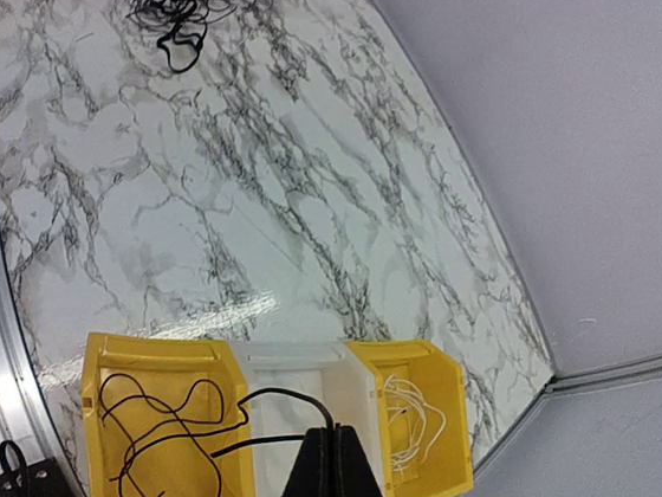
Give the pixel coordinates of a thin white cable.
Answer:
[414,412]

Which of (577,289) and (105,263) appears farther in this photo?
(577,289)

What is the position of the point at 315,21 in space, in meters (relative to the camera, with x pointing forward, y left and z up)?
(0.622, 0.027, 0.385)

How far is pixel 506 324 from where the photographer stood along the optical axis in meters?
0.610

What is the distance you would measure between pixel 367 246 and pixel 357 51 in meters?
0.368

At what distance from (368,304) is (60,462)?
1.199 ft

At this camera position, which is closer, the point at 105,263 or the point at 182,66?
the point at 105,263

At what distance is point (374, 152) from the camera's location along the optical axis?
0.575m

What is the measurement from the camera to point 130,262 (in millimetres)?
347

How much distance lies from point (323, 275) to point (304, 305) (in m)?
0.045

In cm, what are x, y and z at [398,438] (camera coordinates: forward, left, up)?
(42.7, -7.8, -21.7)

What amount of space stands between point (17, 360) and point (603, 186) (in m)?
0.781

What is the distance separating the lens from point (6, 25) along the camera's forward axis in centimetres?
33.0

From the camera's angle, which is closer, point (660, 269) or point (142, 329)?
point (142, 329)

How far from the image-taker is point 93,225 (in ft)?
1.106

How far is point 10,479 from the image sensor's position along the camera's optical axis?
0.745 ft

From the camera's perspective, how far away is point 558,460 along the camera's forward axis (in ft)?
1.528

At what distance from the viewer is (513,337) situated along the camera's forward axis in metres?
0.610
